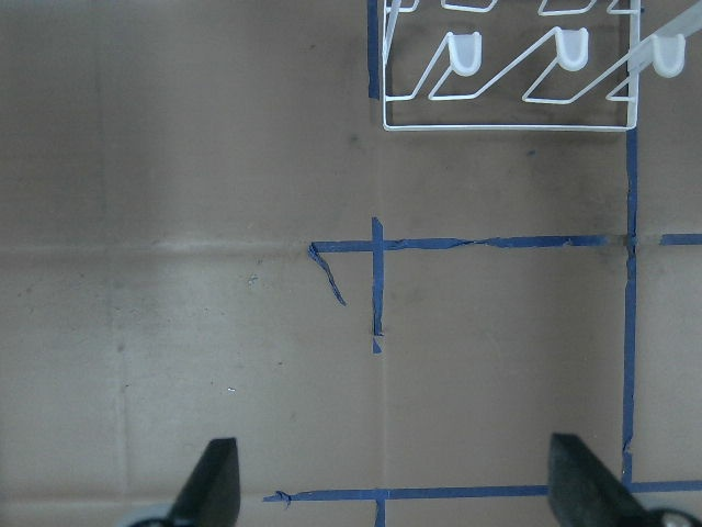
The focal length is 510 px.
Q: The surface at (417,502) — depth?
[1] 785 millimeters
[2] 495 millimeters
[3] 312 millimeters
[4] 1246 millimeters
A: [2]
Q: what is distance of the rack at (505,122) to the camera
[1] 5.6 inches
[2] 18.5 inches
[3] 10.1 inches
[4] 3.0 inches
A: [2]
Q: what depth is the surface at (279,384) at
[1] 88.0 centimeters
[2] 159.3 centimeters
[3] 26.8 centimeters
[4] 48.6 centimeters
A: [4]
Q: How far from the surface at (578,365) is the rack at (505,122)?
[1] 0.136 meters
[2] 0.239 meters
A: [2]
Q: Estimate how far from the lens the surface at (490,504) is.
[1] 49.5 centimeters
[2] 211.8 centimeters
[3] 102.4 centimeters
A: [1]
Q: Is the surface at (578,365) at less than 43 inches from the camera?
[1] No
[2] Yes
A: [2]
